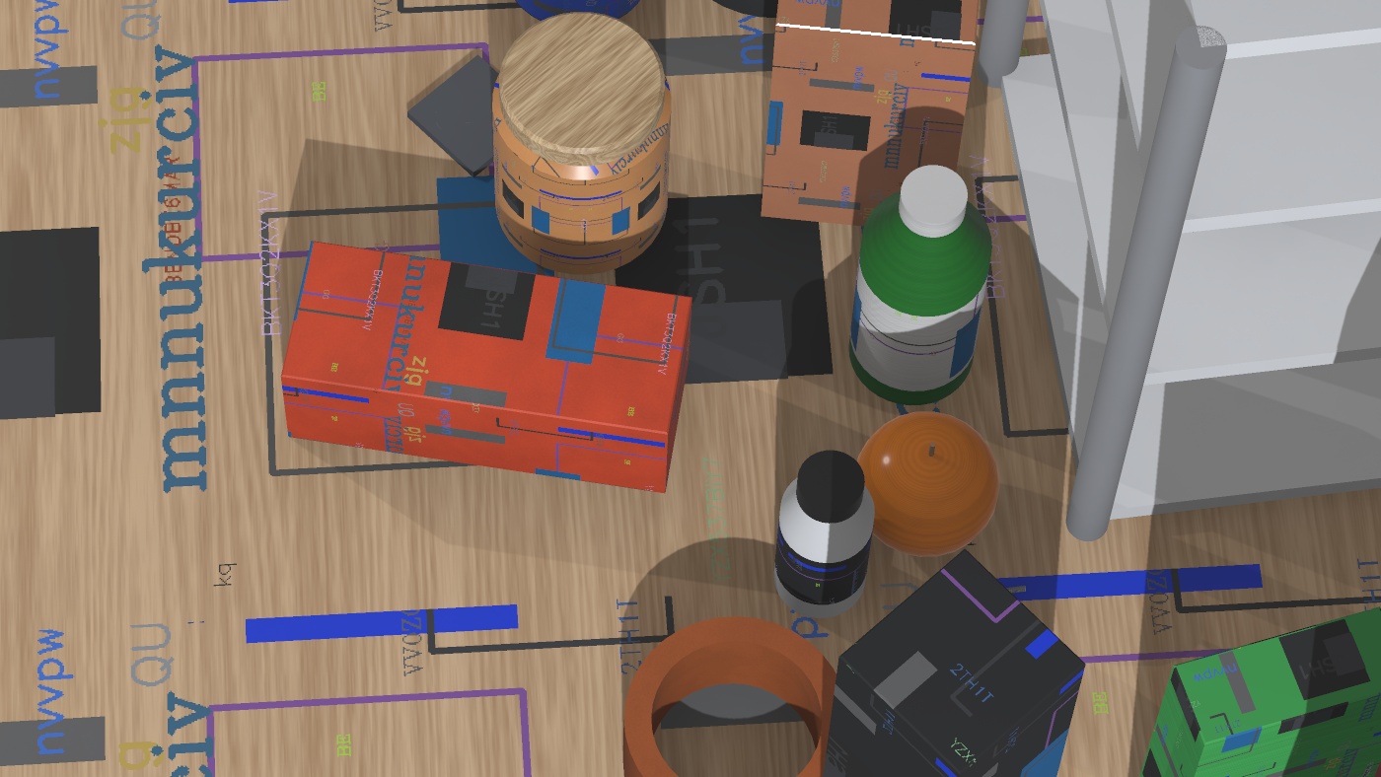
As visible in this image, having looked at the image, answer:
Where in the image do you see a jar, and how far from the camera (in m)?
(581, 143), 2.035 m

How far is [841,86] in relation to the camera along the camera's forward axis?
2039 mm

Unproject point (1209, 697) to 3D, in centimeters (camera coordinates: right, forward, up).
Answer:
(21.4, 183.9, -12.8)

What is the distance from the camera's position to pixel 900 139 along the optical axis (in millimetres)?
2076

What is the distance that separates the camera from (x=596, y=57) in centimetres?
205.6

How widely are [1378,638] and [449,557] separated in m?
0.45

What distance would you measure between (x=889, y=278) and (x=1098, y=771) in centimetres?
24.4

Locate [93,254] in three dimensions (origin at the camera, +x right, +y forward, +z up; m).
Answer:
(-0.286, 2.135, 0.064)

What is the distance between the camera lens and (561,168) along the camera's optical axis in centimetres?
204.8

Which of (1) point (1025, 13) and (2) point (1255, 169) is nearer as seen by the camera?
(2) point (1255, 169)

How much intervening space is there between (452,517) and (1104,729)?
31.8 cm

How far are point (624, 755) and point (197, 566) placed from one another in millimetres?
225

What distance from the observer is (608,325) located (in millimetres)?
2053

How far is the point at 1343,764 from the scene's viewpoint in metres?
1.91

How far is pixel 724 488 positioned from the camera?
2087mm

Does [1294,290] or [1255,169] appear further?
[1294,290]

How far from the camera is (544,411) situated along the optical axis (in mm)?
2032

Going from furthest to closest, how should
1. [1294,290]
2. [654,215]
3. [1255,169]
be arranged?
1. [654,215]
2. [1294,290]
3. [1255,169]

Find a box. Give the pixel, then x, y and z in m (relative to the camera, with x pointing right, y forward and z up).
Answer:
(486,366), at (-0.093, 2.042, 0.010)
